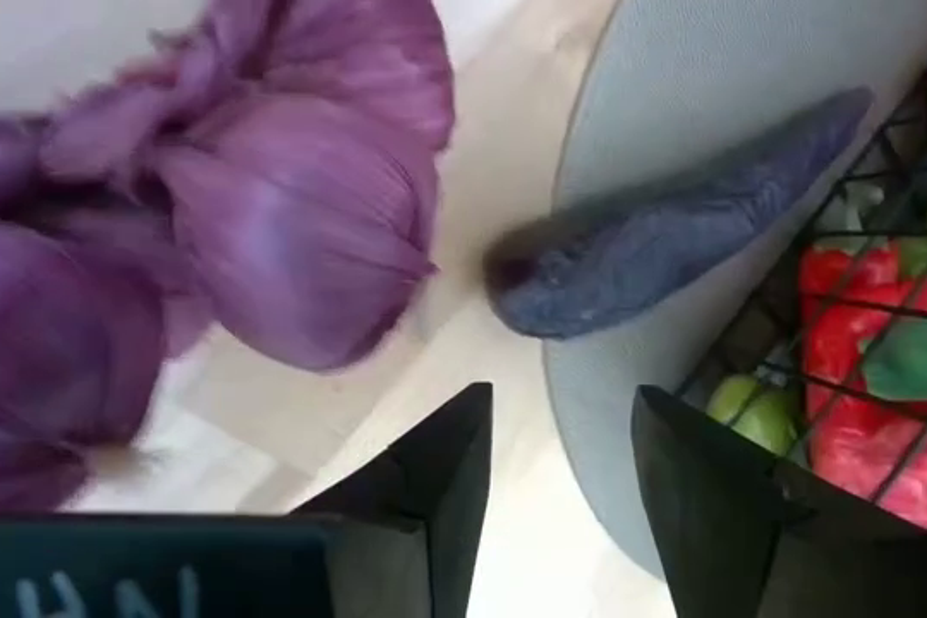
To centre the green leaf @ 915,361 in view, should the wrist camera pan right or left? right
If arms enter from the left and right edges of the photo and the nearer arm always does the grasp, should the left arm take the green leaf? no
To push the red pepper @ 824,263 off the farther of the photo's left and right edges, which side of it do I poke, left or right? right
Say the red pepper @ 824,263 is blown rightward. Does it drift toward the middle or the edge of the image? the edge
